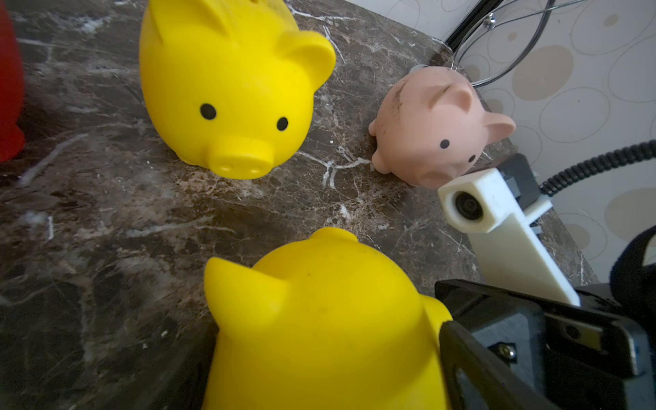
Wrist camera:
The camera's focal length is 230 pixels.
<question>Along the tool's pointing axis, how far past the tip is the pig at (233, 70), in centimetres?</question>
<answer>about 5.9 cm</answer>
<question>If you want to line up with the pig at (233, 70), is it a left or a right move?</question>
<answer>left</answer>
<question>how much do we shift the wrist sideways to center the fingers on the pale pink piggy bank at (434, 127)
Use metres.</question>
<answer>0.094 m right</answer>
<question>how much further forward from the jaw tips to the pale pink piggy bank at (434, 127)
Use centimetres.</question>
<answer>about 14.3 cm</answer>
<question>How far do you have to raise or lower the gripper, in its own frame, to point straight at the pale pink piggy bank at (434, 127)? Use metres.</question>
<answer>0.054 m up</answer>
